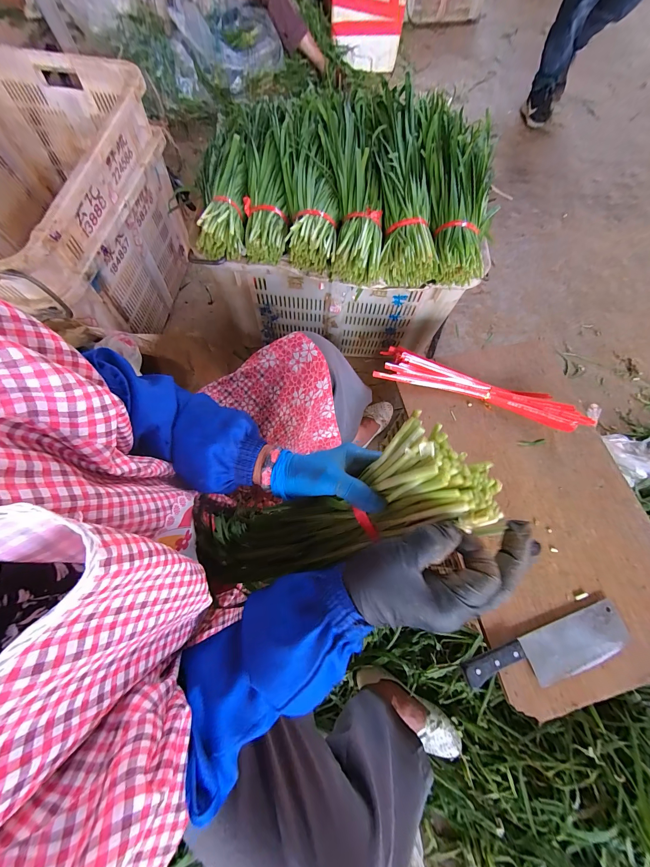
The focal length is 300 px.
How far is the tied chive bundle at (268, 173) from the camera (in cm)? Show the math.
Edge pixels: (262, 101), (267, 264)
Physical size ≈ 34.7 cm
Size in pixels = sqrt((267 - 262)^2 + (264 - 101)^2) = 163 px
Distance from the camera = focal length * physical size / size in pixels = 300 * 34.7 / 163 = 63.9 cm
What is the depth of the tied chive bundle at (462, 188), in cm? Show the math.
Edge pixels: (444, 95), (444, 285)
Physical size ≈ 39.2 cm
Size in pixels = 285 - 95 = 190 px
Distance from the camera = focal length * physical size / size in pixels = 300 * 39.2 / 190 = 61.9 cm
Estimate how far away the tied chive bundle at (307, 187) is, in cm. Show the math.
Edge pixels: (303, 98), (317, 273)
Physical size ≈ 35.9 cm
Size in pixels = sqrt((317 - 303)^2 + (273 - 98)^2) = 176 px
Distance from the camera = focal length * physical size / size in pixels = 300 * 35.9 / 176 = 61.2 cm
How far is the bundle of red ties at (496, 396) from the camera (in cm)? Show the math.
Edge pixels: (384, 362), (597, 423)
Physical size ≈ 43.5 cm
Size in pixels = sqrt((597 - 384)^2 + (423 - 362)^2) = 222 px
Distance from the camera = focal length * physical size / size in pixels = 300 * 43.5 / 222 = 58.8 cm
